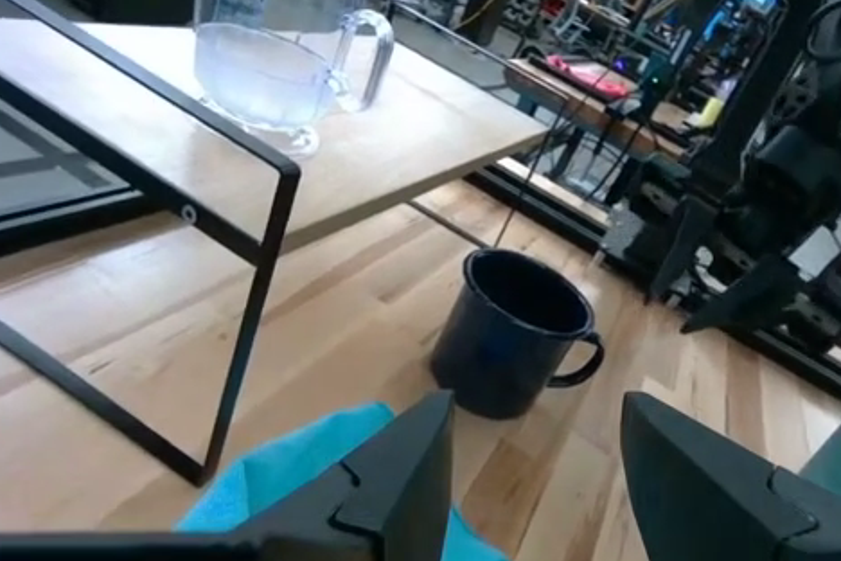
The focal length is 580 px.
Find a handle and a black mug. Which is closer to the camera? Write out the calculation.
Handle: at (588, 371), depth ≈ 46.7 cm
Black mug: at (487, 324), depth ≈ 38.8 cm
Comparison: 38.8 < 46.7
Answer: black mug
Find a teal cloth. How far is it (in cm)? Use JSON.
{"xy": [293, 459], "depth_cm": 31.0}
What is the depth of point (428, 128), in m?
0.417
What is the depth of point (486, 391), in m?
0.415
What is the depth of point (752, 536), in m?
0.064
